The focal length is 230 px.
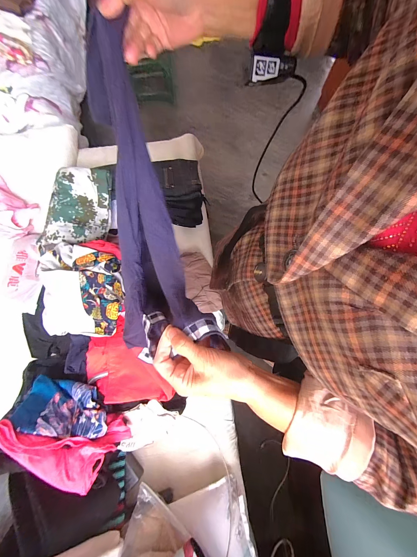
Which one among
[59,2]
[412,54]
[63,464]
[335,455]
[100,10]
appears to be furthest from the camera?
[59,2]

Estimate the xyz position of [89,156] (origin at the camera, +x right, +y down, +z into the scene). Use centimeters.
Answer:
(-51.4, -52.5, 101.2)

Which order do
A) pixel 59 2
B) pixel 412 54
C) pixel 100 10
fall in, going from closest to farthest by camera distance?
1. pixel 412 54
2. pixel 100 10
3. pixel 59 2

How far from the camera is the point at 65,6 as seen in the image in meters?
1.300

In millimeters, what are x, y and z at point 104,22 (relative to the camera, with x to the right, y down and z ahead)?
(-116, -286, 266)

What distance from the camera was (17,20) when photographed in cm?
101.2

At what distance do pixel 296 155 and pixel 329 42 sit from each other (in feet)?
0.753

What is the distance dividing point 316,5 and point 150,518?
99.8 cm

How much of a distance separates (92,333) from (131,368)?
0.494 ft

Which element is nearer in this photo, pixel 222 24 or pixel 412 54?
pixel 412 54

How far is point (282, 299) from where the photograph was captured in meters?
0.226

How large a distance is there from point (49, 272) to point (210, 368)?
57.2cm

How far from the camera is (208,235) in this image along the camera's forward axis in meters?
1.021

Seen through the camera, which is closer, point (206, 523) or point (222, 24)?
point (222, 24)

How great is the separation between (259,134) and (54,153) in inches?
45.98

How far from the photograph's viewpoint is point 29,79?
0.995 meters

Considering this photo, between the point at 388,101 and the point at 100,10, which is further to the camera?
the point at 100,10

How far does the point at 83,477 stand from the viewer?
51.7 centimetres

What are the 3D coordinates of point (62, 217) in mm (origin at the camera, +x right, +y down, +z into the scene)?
(-448, -186, 716)

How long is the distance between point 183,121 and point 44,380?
1656 millimetres

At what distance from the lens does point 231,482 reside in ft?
2.052

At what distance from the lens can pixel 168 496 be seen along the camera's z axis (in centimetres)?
65.6

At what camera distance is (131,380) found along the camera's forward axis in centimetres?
58.5
